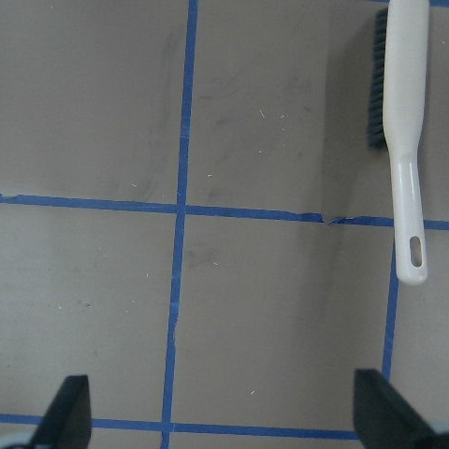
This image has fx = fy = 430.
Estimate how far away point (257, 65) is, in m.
0.458
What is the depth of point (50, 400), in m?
0.473
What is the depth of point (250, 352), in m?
0.475
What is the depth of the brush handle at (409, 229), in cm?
40.4
